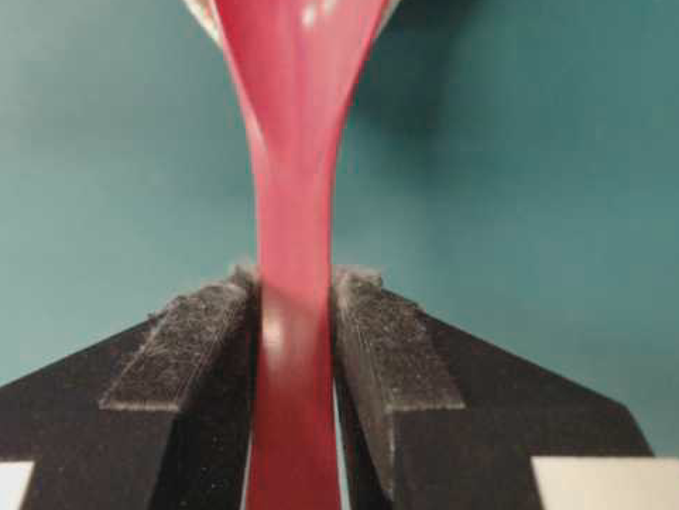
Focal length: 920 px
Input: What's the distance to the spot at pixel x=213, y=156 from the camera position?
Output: about 234 millimetres
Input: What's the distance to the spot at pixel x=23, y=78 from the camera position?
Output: about 229 millimetres
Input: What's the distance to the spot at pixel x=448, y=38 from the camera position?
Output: about 229 millimetres
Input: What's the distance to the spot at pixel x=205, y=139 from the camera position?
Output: about 233 millimetres
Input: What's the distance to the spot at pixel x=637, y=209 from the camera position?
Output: about 237 millimetres
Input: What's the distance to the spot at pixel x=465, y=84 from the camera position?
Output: about 231 millimetres
